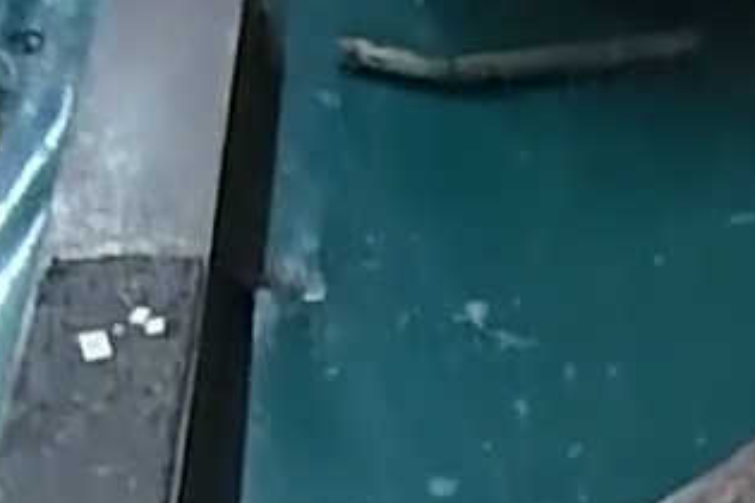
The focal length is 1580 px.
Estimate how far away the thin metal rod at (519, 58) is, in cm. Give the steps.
Edges: (339, 58), (696, 49)
Actual size ≈ 6.9 cm
Size in pixels = √((696 - 339)² + (58 - 49)²) = 357 px
Distance = focal length · actual size / size in pixels = 1580 · 6.9 / 357 = 30.5 cm
